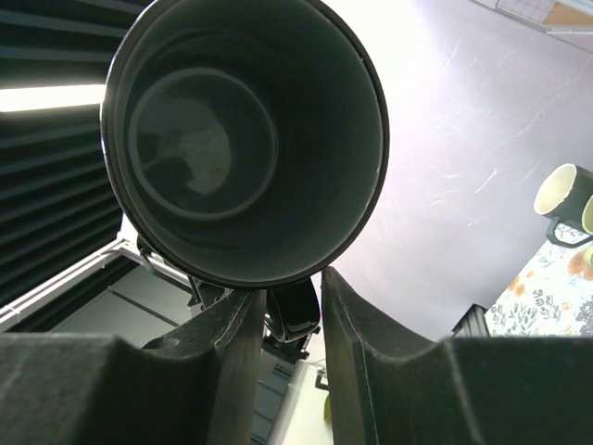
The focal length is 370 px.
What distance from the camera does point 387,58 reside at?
0.695 m

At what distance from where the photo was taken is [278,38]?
13.4 centimetres

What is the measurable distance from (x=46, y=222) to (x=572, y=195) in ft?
10.240

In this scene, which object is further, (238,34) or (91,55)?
(91,55)

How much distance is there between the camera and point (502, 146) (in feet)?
2.285

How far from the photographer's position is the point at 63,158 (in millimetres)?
2593

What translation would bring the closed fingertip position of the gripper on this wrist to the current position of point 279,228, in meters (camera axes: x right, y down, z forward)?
(-0.006, -0.018, 0.007)

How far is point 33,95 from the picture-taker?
207.8 centimetres

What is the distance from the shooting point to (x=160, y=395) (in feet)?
0.142

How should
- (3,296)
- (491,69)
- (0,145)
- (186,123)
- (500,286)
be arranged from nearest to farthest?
1. (186,123)
2. (491,69)
3. (500,286)
4. (0,145)
5. (3,296)

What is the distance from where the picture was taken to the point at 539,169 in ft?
2.271

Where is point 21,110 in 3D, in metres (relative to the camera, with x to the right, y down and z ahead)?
(-1.616, -0.680, 2.113)

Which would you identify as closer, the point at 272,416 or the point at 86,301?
the point at 272,416

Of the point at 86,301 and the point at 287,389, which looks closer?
the point at 287,389

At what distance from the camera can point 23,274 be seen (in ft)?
9.183

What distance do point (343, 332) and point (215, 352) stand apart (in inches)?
1.20

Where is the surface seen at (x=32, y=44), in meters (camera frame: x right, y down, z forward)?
(-1.483, -1.025, 2.023)

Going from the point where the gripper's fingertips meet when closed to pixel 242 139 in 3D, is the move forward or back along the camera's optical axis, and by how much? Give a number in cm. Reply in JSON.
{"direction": "forward", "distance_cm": 2.4}

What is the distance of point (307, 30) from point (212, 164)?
2.84 inches

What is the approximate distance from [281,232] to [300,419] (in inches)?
115.22

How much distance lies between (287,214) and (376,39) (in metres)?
0.650

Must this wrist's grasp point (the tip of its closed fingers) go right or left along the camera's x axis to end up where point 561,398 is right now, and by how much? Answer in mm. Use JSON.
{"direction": "right", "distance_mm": 24}

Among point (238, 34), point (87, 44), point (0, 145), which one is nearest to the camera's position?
point (238, 34)

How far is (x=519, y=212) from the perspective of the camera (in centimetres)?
73.5

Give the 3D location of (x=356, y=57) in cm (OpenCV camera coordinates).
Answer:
(2.1, -6.0, 12.9)

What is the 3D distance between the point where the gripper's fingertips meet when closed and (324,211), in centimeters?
2.8

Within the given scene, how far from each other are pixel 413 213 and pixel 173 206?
2.328ft
